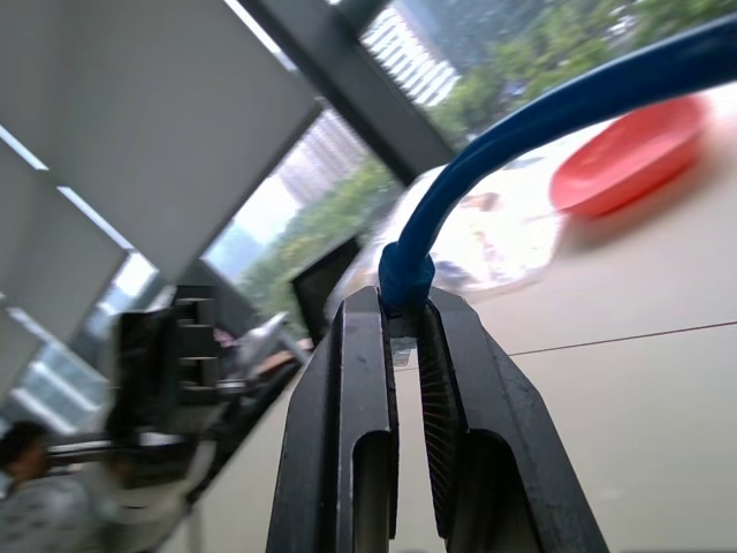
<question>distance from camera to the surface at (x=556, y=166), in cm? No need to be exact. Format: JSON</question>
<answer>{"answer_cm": 48}</answer>
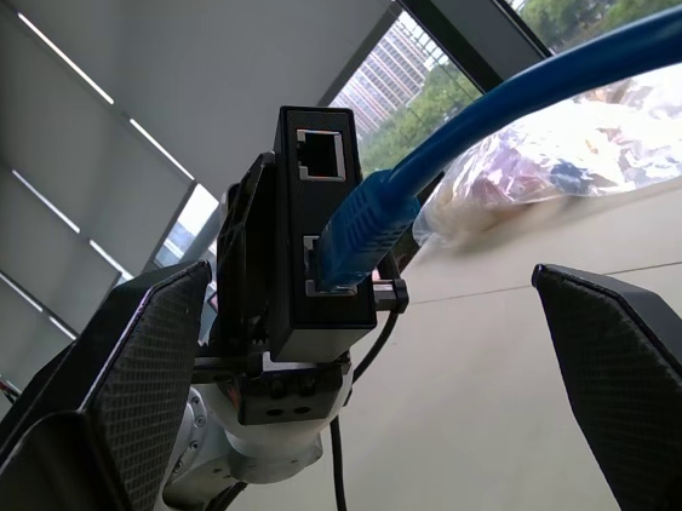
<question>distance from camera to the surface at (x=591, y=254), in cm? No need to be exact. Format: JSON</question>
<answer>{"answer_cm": 38}</answer>
